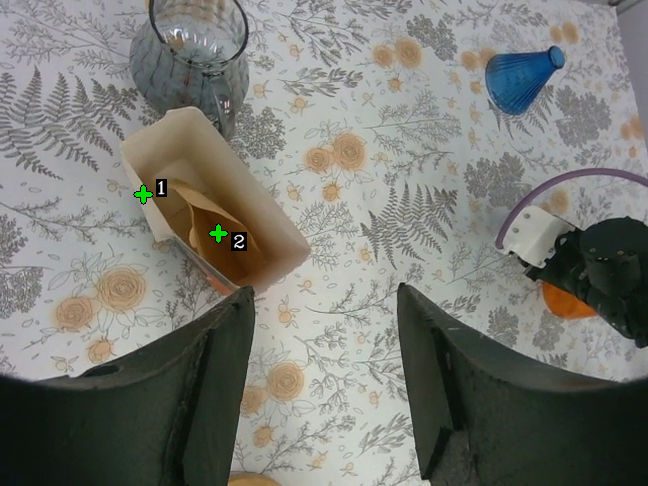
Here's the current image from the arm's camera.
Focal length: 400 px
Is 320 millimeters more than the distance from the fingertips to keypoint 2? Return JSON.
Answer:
{"value": true}
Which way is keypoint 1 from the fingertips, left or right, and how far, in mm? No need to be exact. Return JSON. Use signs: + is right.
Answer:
{"right_mm": -122}
